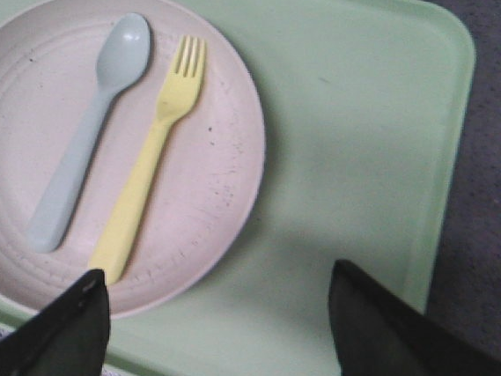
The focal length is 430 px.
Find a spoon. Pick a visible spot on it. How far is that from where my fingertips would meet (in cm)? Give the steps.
Where the fingertips would meet: at (227, 298), depth ≈ 11.7 cm
Spoon: at (124, 53), depth ≈ 27.8 cm
Forward = object depth − fingertip depth = 27.8 − 11.7 = 16.1 cm
Right of the fingertips ≈ -6.2 cm
Down from the fingertips ≈ -11.2 cm
Total distance = √(forward² + right² + down²) = √(16.1² + (-6.2)² + (-11.2)²) = 20.6 cm
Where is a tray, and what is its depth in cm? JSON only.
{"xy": [361, 70], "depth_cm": 27.7}
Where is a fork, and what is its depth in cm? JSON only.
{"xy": [179, 92], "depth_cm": 27.5}
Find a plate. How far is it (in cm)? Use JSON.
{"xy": [17, 100], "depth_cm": 28.4}
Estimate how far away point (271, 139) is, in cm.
27.2
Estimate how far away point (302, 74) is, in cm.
28.0
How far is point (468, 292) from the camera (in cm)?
24.7
